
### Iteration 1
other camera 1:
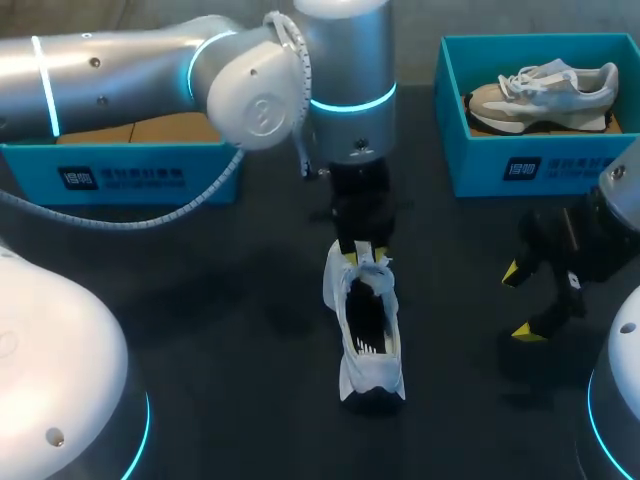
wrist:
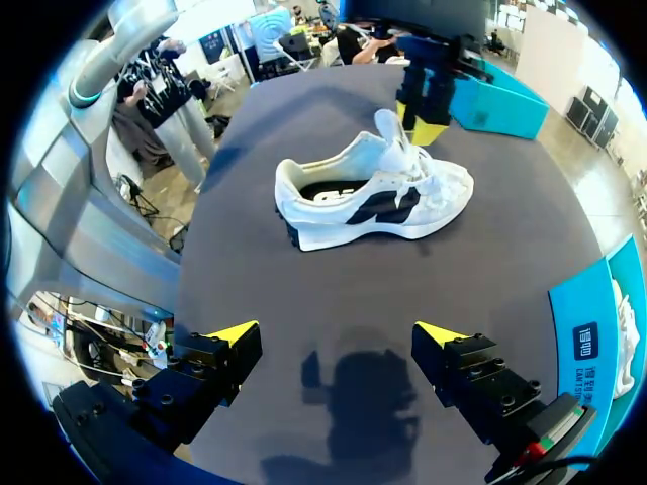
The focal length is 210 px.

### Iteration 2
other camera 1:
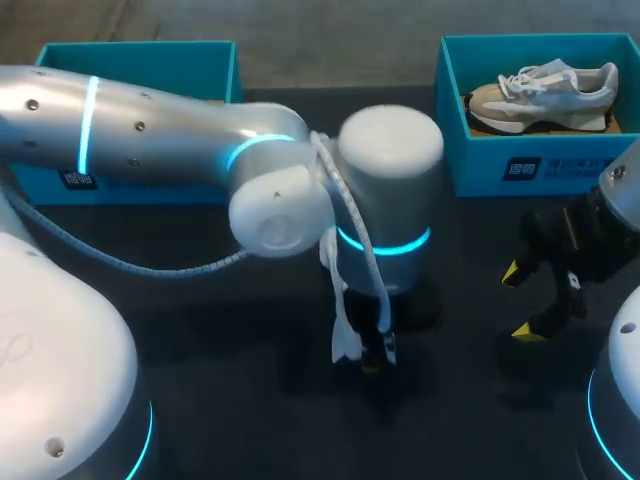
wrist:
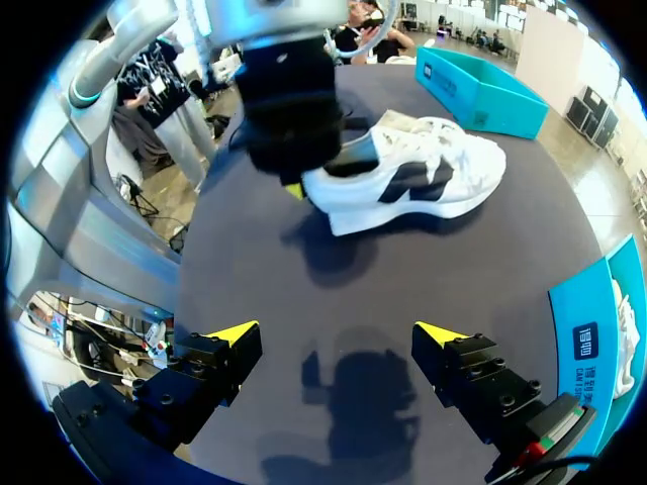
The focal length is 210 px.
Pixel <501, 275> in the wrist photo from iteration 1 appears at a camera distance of 248 millimetres.
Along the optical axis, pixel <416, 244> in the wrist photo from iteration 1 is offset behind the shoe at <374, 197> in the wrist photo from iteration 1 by 56 millimetres.
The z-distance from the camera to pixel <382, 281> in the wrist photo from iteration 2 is 272 millimetres.
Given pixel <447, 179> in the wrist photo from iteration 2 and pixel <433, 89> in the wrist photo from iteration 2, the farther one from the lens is pixel <433, 89> in the wrist photo from iteration 2.
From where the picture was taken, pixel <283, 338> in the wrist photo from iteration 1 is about 253 millimetres away.
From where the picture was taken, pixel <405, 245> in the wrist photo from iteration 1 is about 289 millimetres away.
